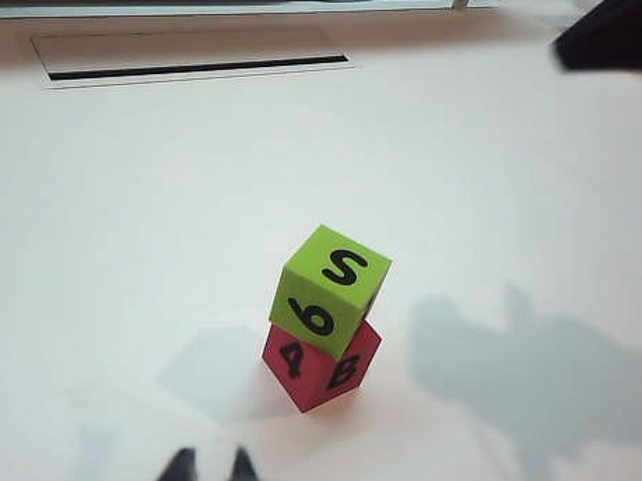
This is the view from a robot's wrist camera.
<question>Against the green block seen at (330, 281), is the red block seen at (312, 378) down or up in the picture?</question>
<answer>down</answer>
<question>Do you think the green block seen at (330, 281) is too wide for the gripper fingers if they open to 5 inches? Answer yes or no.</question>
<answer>no</answer>
